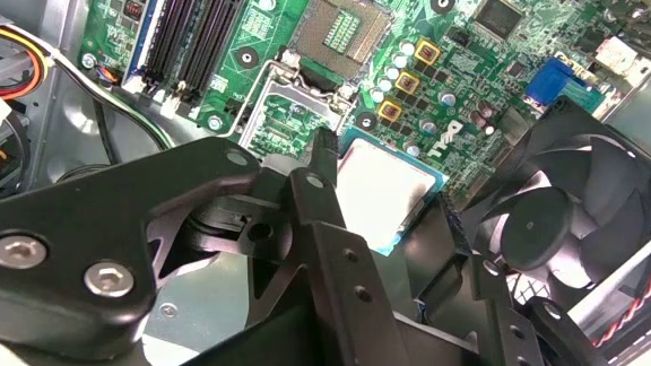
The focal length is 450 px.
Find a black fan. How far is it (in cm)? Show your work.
Position in the image: (567, 217)
Endpoints: (514, 269), (627, 151)
Apparent size = √((627 − 514)² + (269 − 151)²) = 163 px
Actual size ≈ 6.0 cm
Depth = focal length × actual size ÷ apparent size = 450 × 6.0 ÷ 163 = 16.6 cm
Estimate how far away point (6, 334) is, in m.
0.059
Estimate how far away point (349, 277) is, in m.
0.082
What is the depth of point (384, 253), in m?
0.163
